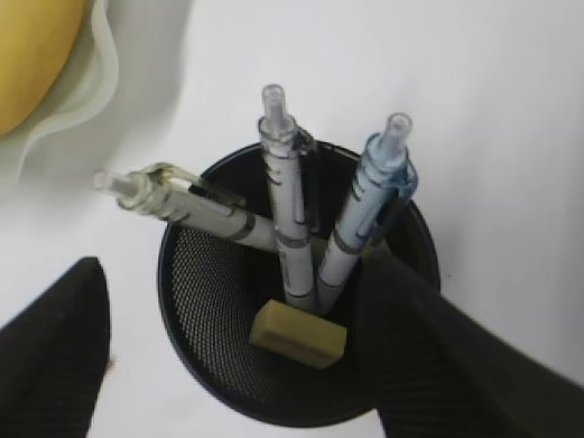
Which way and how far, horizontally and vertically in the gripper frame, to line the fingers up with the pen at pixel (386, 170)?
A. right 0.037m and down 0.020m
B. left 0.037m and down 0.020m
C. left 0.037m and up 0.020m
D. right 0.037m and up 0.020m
D. right 0.037m and up 0.020m
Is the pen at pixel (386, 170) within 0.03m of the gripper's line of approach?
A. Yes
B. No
B. No
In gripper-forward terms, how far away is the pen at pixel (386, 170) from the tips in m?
0.022m
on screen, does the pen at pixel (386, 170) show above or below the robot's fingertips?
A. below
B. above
B. above
